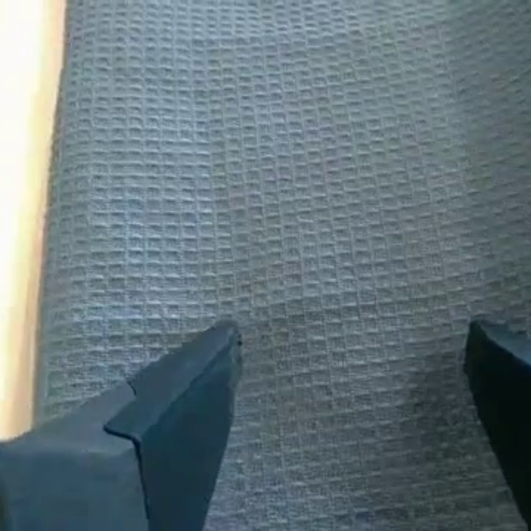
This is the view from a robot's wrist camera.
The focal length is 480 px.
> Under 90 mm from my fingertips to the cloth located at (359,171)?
yes
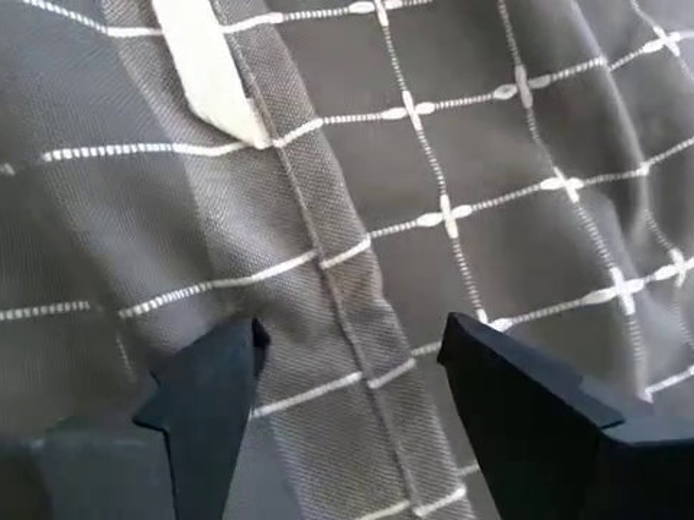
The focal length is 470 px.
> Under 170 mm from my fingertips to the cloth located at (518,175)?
yes
